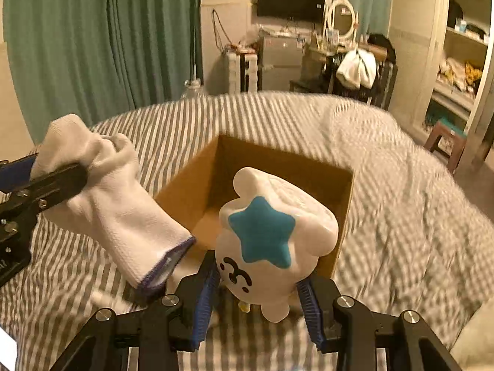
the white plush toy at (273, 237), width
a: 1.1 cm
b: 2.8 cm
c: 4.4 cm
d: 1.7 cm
c

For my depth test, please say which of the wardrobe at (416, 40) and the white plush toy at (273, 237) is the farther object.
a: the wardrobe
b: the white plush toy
a

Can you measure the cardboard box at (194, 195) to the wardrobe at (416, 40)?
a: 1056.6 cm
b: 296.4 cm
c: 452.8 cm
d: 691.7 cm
b

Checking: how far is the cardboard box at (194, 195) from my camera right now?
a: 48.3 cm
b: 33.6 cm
b

